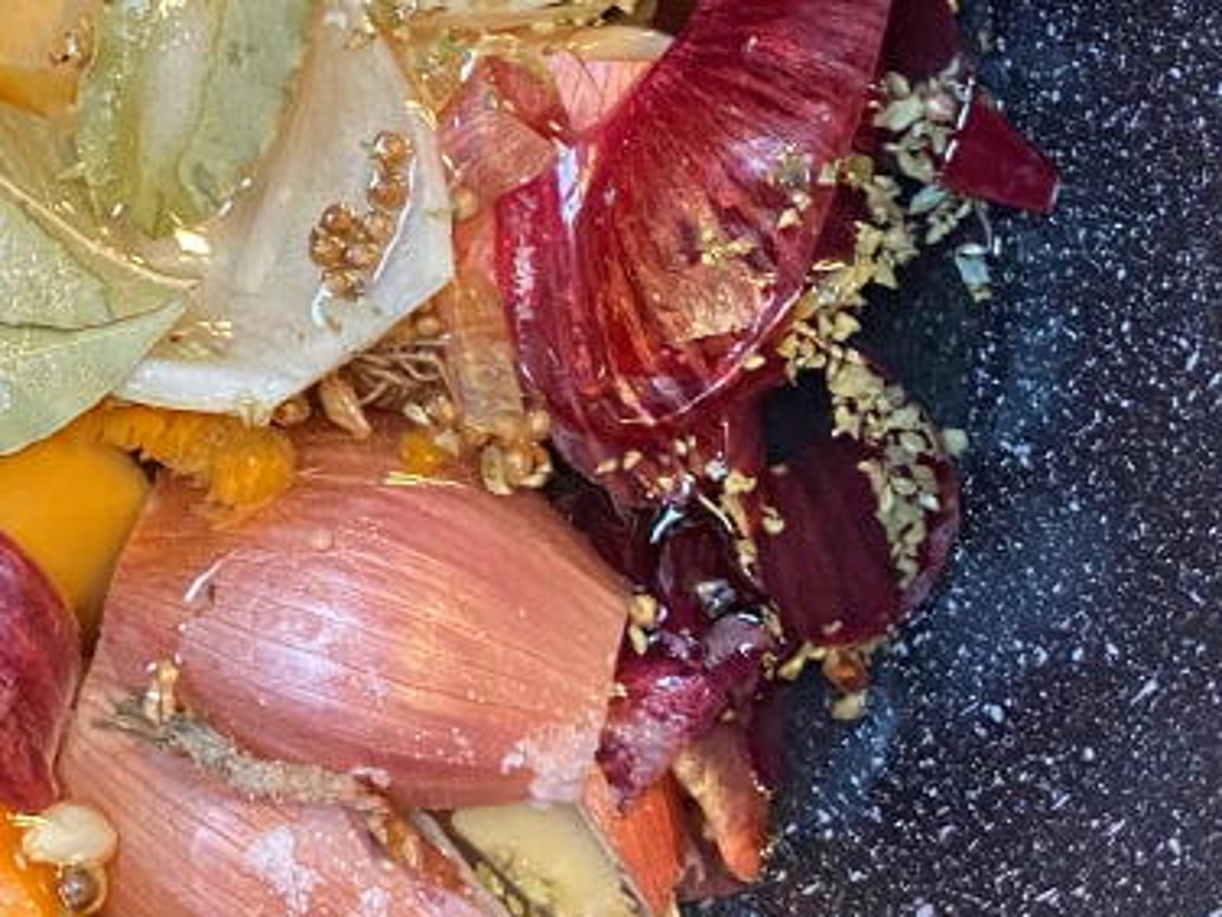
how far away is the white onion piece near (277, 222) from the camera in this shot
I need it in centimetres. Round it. approximately 36cm
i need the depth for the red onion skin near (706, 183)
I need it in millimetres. approximately 357mm
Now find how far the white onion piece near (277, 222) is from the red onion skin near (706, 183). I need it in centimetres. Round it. approximately 4cm
